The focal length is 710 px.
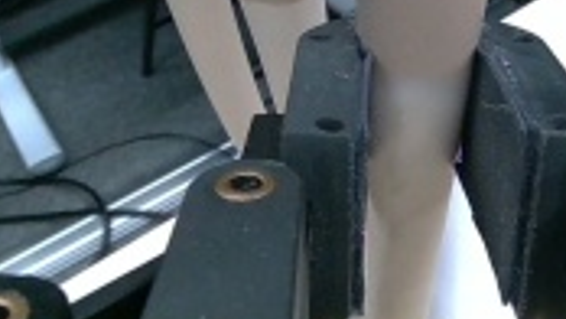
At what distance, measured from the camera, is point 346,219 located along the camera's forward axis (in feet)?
0.27

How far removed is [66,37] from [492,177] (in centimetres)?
179.1

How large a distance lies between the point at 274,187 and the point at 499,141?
0.102 ft

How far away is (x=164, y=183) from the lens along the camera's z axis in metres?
1.39

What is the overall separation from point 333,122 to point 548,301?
35mm

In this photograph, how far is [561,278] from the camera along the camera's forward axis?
8.5 cm

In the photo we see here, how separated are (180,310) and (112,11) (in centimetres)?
184.8

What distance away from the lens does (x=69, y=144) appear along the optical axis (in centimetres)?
150.2

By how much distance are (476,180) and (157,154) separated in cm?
137.5

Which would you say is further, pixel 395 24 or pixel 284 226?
pixel 395 24

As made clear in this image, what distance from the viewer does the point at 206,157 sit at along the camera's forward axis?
1424 millimetres

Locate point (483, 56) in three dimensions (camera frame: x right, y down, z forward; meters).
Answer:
(0.028, -0.014, 0.095)

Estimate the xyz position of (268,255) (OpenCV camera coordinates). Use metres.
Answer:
(-0.001, 0.009, 0.066)

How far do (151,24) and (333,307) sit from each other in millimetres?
1394

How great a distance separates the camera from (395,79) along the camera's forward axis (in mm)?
98

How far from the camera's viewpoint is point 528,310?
0.285 feet

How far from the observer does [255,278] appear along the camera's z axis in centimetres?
6.4

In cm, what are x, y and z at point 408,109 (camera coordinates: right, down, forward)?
(1.8, -0.7, 10.0)

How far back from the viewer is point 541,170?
78 millimetres
